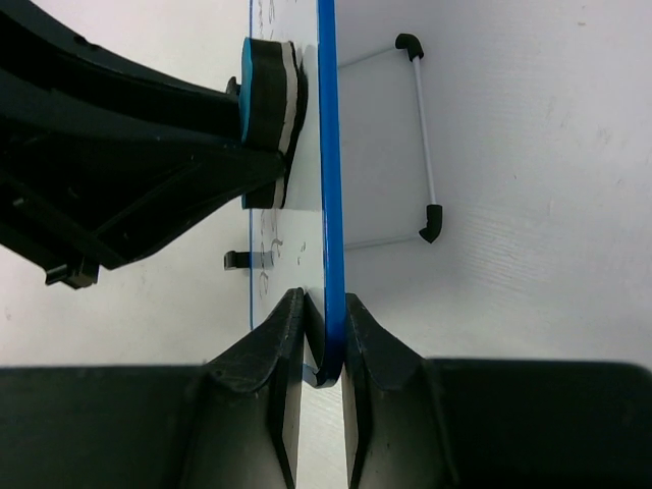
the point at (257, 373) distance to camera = 73 millimetres
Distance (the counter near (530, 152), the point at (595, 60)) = 66 millimetres
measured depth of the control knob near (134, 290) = not visible
